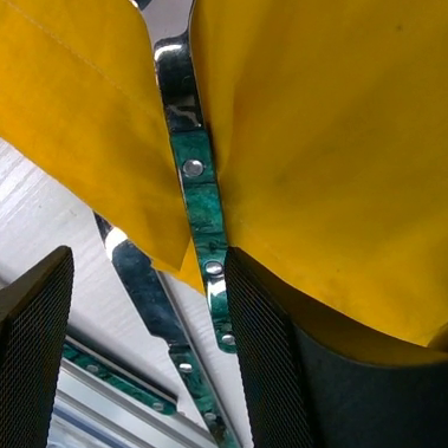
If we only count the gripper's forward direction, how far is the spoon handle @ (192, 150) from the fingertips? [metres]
about 0.025 metres

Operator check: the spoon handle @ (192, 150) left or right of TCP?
right

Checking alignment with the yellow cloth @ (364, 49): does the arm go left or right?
right

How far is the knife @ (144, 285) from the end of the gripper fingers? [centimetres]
about 5.1 centimetres

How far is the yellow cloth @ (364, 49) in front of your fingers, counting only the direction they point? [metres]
about 0.027 metres

